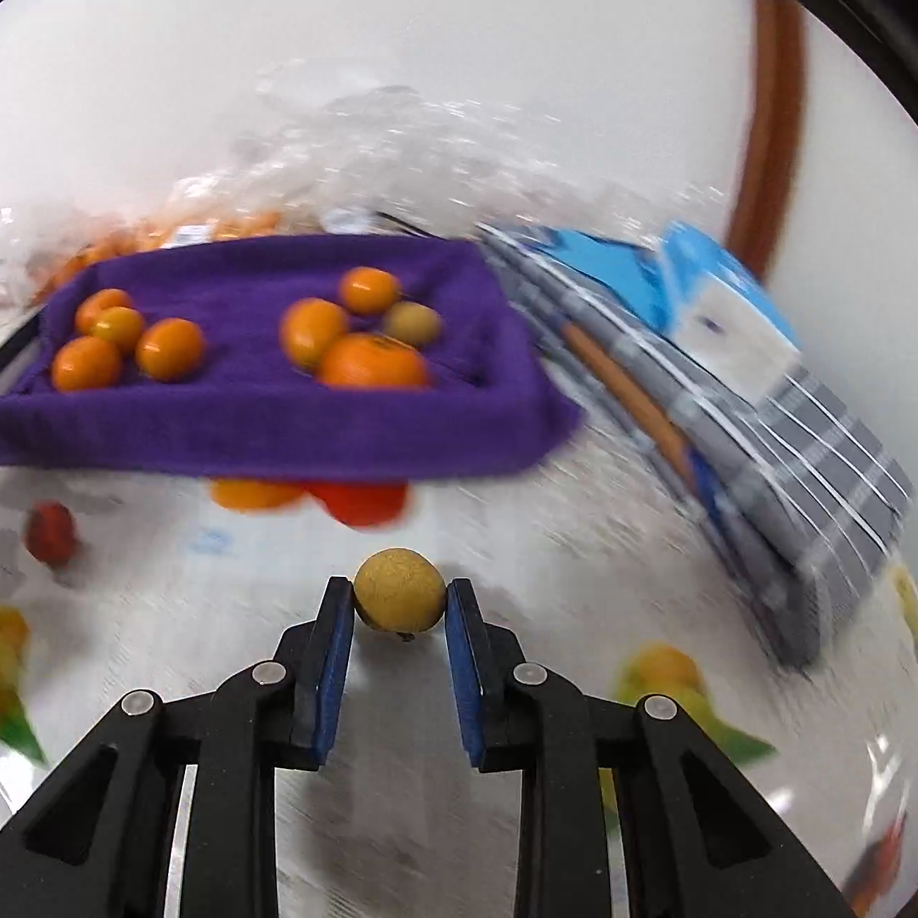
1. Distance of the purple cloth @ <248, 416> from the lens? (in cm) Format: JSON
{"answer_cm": 15.2}
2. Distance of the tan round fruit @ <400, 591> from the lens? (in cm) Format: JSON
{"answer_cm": 10.9}
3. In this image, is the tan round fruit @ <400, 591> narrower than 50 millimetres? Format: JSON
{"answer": true}
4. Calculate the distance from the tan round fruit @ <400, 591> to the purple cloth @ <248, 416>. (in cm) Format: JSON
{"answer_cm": 8.7}
